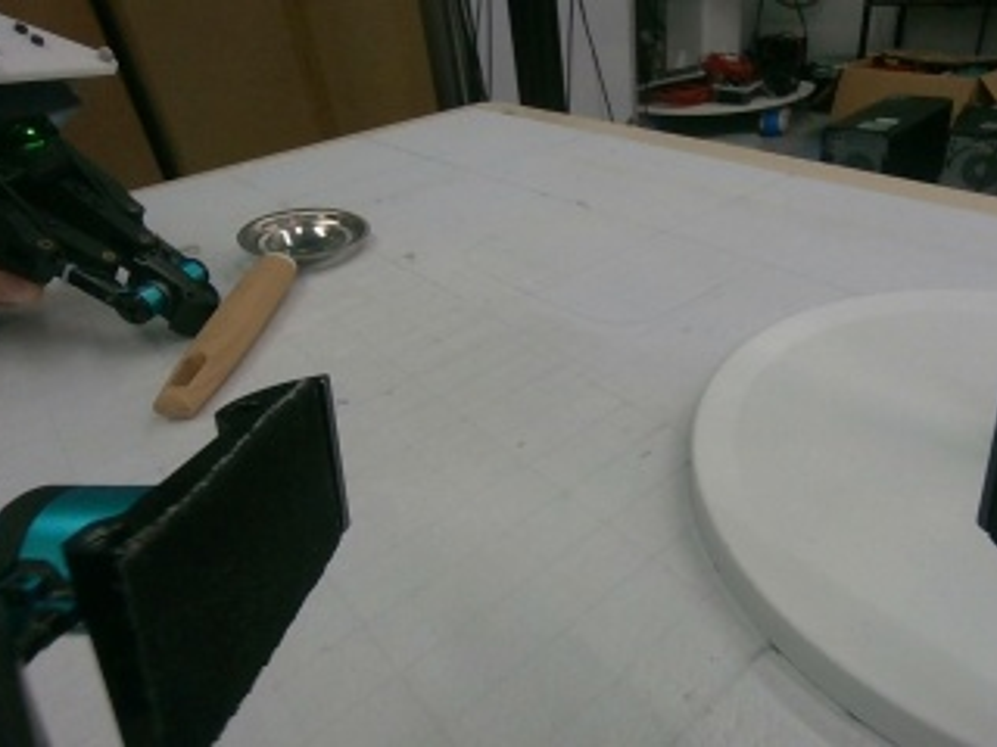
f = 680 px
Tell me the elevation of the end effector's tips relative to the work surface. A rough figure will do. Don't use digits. Eighty-one millimetres.
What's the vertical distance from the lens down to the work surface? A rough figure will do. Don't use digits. One hundred forty-eight millimetres.
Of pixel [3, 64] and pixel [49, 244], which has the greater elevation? Pixel [3, 64].
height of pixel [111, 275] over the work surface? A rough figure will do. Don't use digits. Thirty-seven millimetres.
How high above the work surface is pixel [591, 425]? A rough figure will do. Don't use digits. Zero millimetres.
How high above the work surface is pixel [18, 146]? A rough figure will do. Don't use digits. Ninety-one millimetres.
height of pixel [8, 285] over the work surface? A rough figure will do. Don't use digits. Thirty-nine millimetres.
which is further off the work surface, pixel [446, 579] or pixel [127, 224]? Pixel [127, 224].
